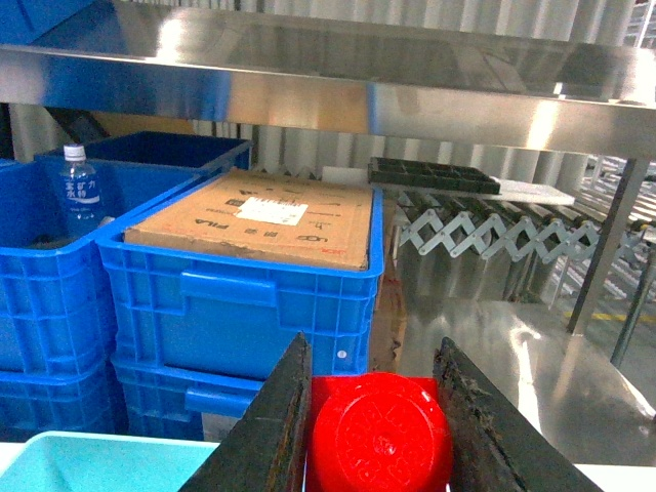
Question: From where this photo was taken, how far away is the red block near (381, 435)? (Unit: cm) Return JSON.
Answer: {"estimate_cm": 7.6}

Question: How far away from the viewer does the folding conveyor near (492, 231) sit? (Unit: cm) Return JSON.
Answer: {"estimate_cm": 140.8}

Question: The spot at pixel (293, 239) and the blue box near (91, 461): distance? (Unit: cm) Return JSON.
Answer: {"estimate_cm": 31.3}

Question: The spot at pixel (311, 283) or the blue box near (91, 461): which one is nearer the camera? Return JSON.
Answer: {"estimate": "blue box near (91, 461)"}

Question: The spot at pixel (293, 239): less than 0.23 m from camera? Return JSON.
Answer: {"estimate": false}

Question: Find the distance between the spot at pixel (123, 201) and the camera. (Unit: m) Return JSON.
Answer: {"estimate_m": 0.802}

